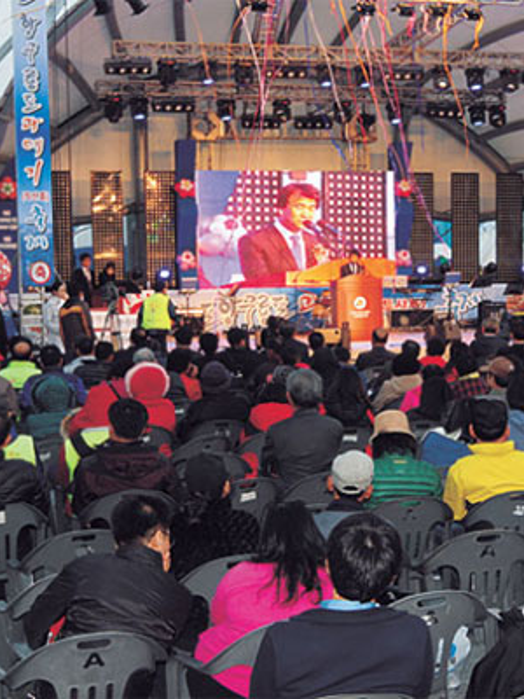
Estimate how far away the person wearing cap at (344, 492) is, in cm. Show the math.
Edge pixels: (355, 449), (324, 539)
Real span ≈ 37.2 cm
Span in the image = sqrt((355 - 324)^2 + (539 - 449)^2) = 95 px
Focal length ≈ 1170 px
Depth = focal length * real span / span in the image = 1170 * 37.2 / 95 = 458.1 cm
